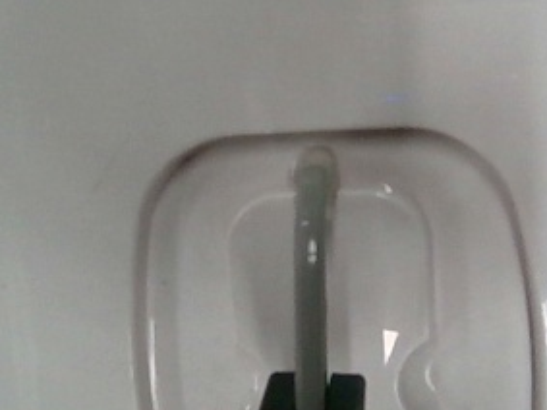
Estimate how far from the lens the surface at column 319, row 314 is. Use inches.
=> about 6.6 inches
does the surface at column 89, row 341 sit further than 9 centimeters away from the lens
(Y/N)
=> Y
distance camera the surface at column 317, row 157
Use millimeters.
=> about 176 millimeters
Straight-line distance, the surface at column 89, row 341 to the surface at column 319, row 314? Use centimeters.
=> about 6.3 centimeters
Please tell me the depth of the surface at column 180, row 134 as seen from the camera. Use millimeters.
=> about 182 millimeters
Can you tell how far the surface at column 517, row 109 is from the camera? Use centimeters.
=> about 16.2 centimeters
